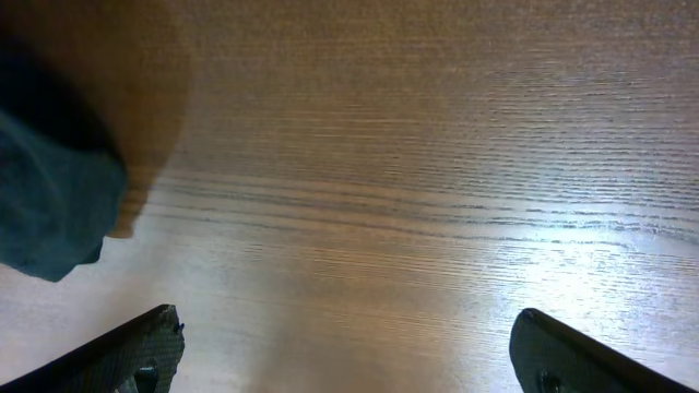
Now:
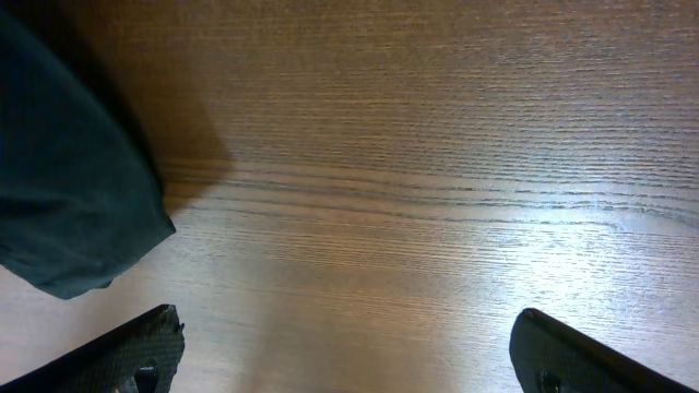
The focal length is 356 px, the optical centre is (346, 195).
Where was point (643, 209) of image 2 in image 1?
[655, 230]
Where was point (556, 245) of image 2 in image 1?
[567, 264]
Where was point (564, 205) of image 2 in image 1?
[575, 225]
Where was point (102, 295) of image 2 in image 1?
[115, 304]
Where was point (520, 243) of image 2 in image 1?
[531, 262]
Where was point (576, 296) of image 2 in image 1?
[587, 315]
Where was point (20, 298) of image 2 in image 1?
[35, 305]
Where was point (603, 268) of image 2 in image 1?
[614, 287]
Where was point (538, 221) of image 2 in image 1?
[549, 239]
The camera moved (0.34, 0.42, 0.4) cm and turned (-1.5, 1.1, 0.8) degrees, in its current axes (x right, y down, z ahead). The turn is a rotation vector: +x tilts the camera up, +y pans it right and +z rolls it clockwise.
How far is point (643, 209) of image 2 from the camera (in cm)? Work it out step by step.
Match in image 1: (655, 230)
Lens distortion: small
Without the rotation = (655, 230) rotated by (1.5, -1.1, -0.8) degrees = (643, 216)
Parallax in y = 216 − 209 = 7 px, too small to triangulate
Depth by eye ≈ 18.3 cm
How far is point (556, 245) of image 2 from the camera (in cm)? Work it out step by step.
Match in image 1: (567, 264)
Lens distortion: small
Without the rotation = (567, 264) rotated by (1.5, -1.1, -0.8) degrees = (558, 251)
Parallax in y = 251 − 245 = 6 px, too small to triangulate
Depth by eye ≈ 20.2 cm
